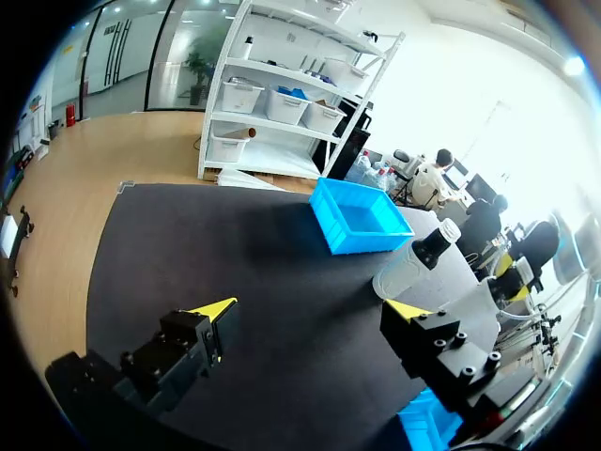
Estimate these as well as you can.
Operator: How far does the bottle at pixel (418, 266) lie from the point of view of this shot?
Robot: 29.7 centimeters, roughly.
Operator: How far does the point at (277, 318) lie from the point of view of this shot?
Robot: 26.5 centimeters, roughly.
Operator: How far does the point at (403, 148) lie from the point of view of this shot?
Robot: 227.2 centimeters, roughly.
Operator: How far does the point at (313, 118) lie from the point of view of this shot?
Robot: 134.1 centimeters, roughly.
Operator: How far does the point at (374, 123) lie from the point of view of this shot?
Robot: 195.4 centimeters, roughly.
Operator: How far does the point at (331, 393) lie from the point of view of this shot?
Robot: 20.9 centimeters, roughly.
